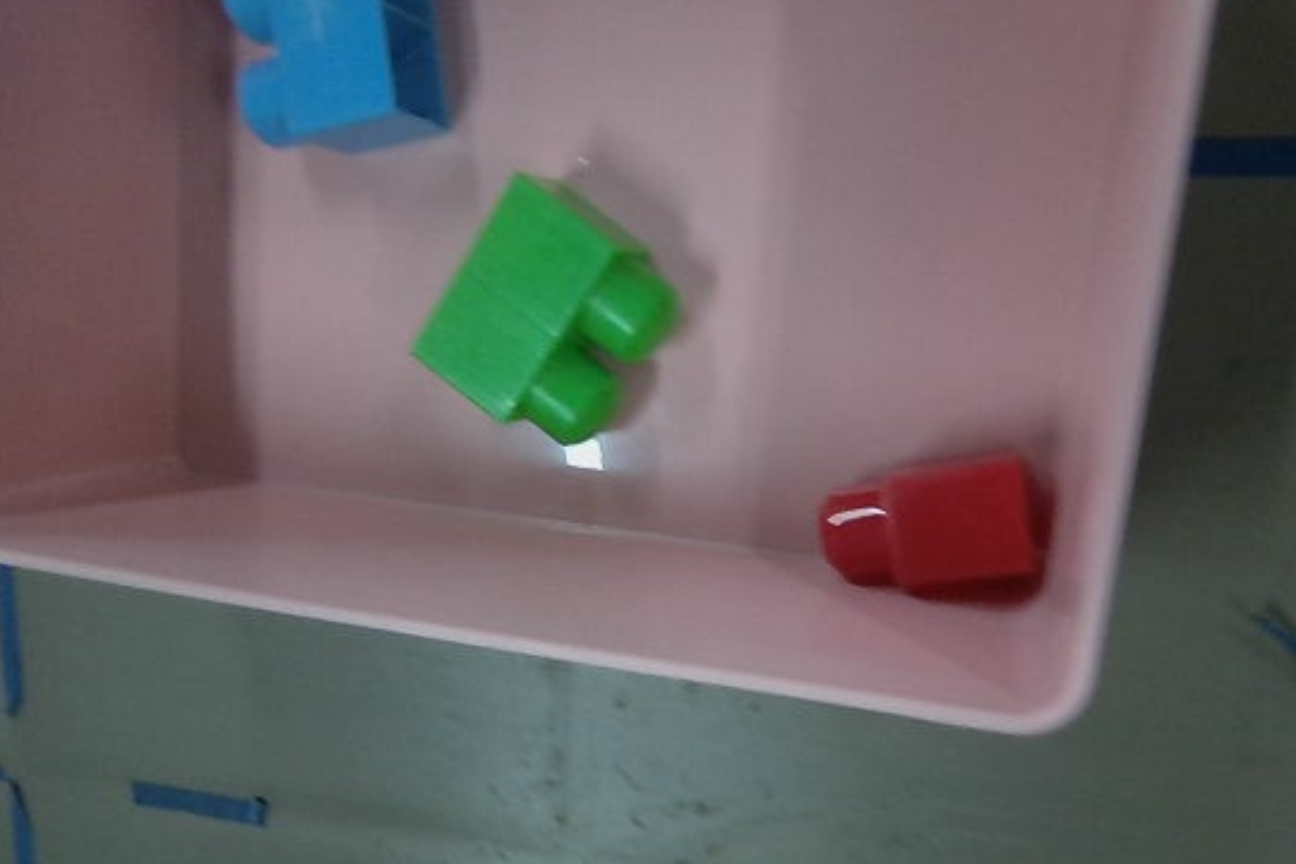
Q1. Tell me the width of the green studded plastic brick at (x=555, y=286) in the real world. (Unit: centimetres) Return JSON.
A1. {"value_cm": 5.6}

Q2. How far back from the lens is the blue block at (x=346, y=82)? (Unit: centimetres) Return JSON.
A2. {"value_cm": 32.9}

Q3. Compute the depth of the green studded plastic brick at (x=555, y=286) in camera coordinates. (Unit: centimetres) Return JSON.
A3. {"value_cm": 32.9}

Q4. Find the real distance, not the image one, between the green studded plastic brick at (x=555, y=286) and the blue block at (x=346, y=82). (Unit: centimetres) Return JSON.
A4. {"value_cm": 8.6}

